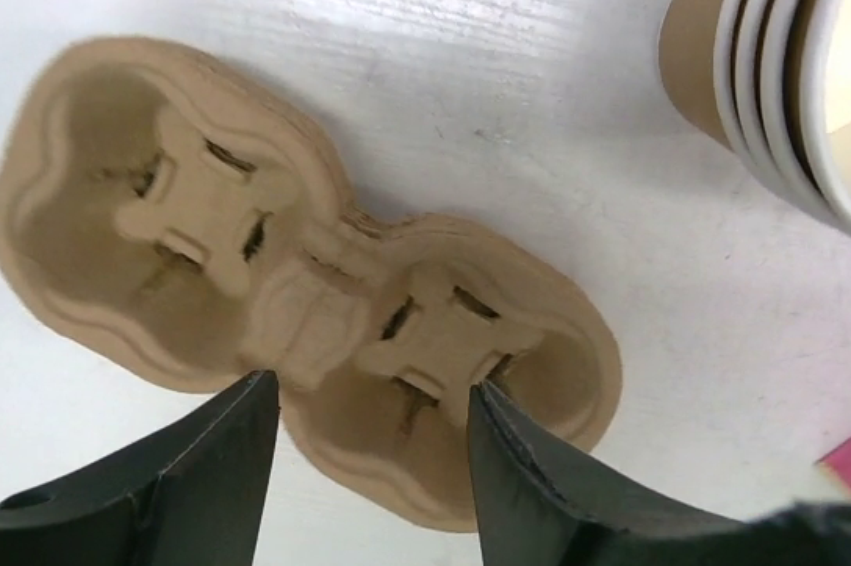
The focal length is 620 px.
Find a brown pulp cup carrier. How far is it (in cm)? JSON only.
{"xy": [177, 225], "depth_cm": 23.7}
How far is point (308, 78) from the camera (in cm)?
23.5
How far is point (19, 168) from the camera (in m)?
0.189
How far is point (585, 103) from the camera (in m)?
0.231
